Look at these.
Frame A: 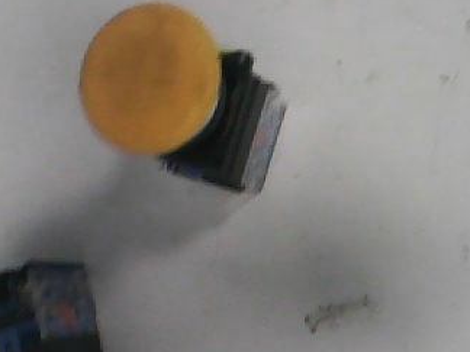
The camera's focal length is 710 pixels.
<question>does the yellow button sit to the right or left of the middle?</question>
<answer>left</answer>
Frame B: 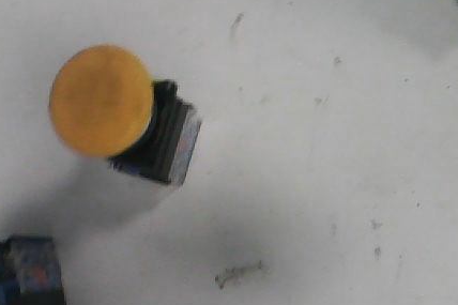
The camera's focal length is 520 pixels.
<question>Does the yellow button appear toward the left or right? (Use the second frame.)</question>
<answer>left</answer>
